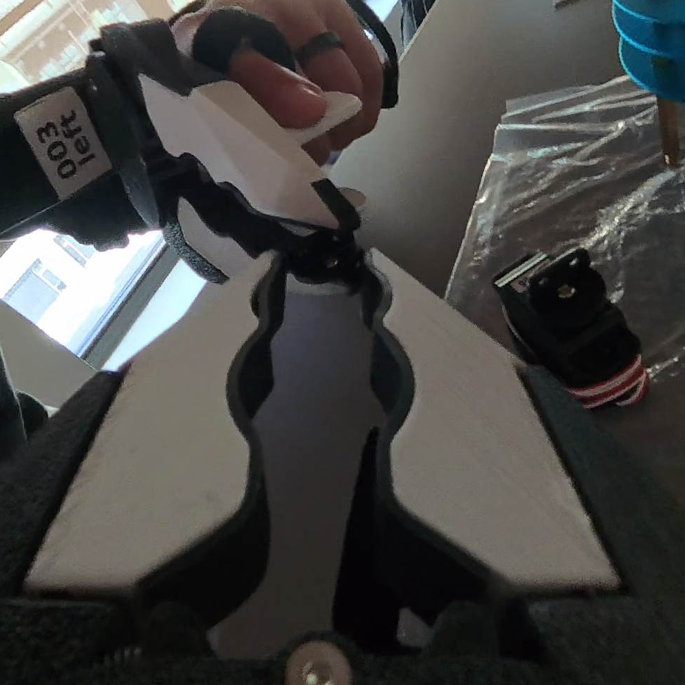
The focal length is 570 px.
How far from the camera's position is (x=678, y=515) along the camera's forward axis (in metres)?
0.073

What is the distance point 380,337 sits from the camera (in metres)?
0.103

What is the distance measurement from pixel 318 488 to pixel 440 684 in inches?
6.87

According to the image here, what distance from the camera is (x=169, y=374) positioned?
9.3 cm

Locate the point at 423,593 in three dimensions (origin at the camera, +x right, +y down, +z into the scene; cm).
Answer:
(1.0, 3.1, 7.4)

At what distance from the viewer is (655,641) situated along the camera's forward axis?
0.061 m

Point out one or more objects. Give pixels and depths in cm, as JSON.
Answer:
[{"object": "black servo", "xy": [571, 325], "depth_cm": 16.4}]

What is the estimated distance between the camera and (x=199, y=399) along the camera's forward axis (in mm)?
88

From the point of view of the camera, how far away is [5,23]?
66.56 inches

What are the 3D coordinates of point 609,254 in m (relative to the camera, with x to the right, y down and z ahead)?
(0.104, -0.036, 0.226)

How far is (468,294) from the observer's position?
247 mm

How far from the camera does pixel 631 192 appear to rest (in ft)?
0.783
